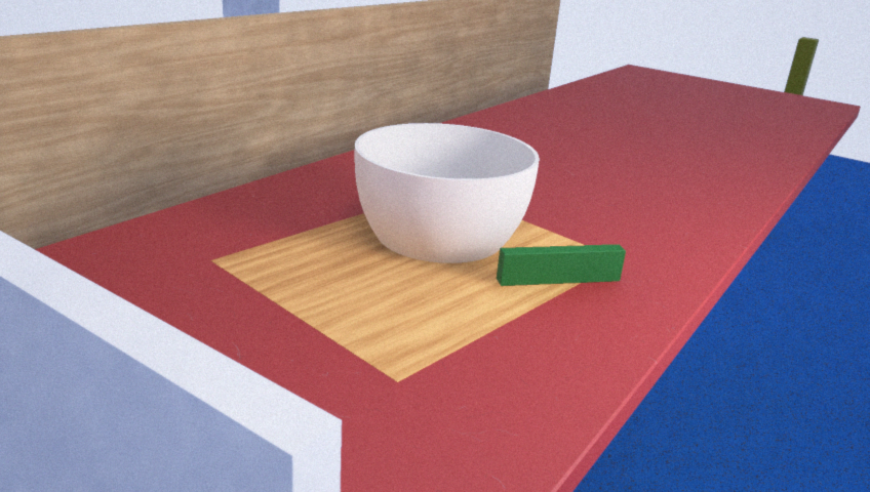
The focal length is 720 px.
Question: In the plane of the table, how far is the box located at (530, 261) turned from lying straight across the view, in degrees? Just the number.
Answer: 13

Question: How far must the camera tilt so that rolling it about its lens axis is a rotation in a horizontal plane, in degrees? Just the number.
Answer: 65

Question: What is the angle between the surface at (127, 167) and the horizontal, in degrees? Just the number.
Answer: 90

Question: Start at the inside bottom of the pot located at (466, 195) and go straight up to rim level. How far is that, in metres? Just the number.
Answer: 0.096

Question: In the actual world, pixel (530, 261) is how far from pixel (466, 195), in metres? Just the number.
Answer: 0.094

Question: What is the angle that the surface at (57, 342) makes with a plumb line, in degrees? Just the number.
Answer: 0

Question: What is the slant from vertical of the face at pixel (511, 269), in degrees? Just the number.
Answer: 0

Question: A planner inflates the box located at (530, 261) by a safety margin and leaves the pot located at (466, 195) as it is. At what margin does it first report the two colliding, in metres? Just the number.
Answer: 0.025

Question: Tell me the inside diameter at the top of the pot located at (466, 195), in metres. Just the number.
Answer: 0.193

